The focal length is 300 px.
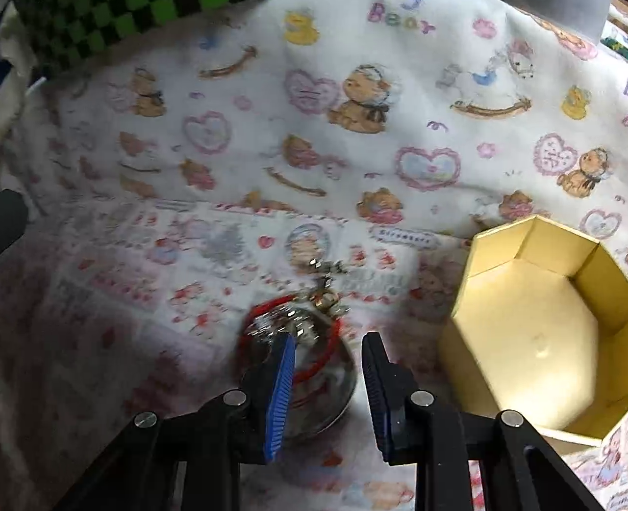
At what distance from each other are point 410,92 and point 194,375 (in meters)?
0.176

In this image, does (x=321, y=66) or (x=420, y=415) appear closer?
(x=420, y=415)

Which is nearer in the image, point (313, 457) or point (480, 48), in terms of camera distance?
point (480, 48)

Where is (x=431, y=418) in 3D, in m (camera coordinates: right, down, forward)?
(0.029, 0.041, 0.064)

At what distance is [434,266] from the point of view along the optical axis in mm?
170

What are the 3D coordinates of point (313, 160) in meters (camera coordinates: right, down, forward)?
(-0.001, -0.055, 0.168)

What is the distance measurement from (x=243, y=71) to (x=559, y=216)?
20.0 cm

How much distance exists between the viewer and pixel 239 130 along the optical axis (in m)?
0.163

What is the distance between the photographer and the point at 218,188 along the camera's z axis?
0.209 meters

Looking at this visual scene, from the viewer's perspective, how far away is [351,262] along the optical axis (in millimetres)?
177

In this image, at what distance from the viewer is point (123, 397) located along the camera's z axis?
0.132m

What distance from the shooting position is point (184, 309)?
16.6 centimetres

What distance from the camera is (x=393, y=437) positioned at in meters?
0.064

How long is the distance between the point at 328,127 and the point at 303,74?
0.104ft

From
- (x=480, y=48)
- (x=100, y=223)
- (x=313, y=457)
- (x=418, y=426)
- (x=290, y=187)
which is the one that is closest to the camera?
(x=418, y=426)

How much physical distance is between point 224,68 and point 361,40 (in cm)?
7.1

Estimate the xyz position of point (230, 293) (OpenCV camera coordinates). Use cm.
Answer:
(-4.9, 2.2, 17.1)

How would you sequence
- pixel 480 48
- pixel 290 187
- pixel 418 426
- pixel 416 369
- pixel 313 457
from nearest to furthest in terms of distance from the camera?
pixel 418 426 → pixel 480 48 → pixel 313 457 → pixel 416 369 → pixel 290 187

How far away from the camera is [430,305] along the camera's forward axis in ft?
0.513

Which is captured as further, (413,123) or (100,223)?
(100,223)

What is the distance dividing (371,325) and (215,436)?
10.6 centimetres

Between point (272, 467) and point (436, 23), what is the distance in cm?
20.4

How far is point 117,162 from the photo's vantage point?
0.205 meters
